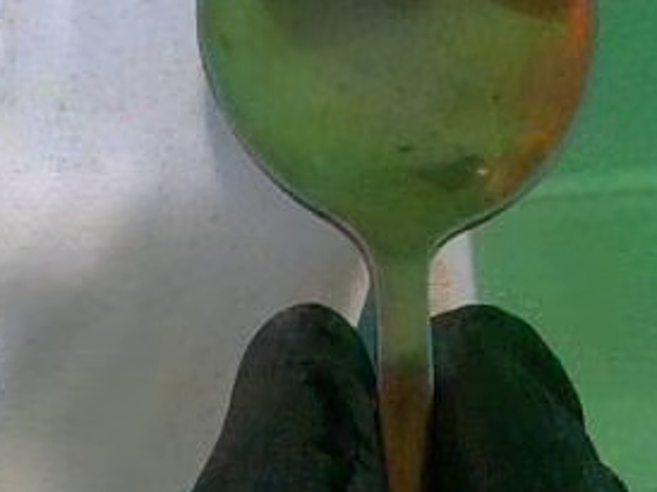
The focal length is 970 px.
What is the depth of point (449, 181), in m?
0.110
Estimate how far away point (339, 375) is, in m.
0.080
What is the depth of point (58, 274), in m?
0.137
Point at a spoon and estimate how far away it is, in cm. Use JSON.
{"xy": [399, 3], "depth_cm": 11.0}
